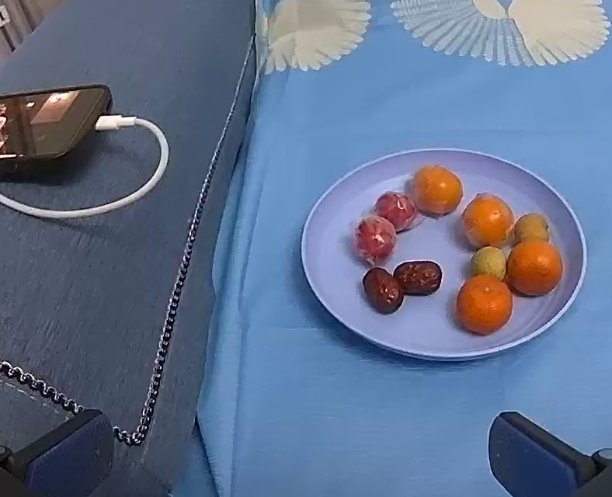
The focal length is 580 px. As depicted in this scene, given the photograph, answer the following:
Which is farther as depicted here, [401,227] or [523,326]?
[401,227]

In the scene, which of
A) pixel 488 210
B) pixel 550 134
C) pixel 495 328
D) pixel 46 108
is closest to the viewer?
pixel 46 108

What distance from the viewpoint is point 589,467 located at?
93 mm

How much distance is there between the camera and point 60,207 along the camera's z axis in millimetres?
288

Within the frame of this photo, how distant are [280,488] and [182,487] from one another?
0.187 feet

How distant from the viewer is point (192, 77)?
0.444m

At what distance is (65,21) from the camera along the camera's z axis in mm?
449

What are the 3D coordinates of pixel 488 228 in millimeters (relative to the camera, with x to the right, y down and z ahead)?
(126, -14, 385)

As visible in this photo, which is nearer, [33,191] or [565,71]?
[33,191]

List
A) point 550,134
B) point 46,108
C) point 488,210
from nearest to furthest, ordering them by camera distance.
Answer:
point 46,108
point 488,210
point 550,134

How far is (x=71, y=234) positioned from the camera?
286mm

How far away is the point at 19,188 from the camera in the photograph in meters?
0.289

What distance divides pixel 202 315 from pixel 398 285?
0.131 metres

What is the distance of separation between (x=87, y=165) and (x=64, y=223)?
1.68 inches

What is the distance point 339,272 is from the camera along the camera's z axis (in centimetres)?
40.5

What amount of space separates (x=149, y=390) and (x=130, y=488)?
58 mm

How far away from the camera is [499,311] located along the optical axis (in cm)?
34.6

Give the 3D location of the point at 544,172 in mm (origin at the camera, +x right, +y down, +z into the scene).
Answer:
(202, -67, 461)

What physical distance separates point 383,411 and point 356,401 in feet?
0.057

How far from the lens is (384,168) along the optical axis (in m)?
0.458

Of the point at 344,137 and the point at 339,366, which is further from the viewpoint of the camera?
the point at 344,137

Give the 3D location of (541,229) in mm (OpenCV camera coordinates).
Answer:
(167, -15, 385)

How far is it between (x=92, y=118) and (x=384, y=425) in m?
0.245
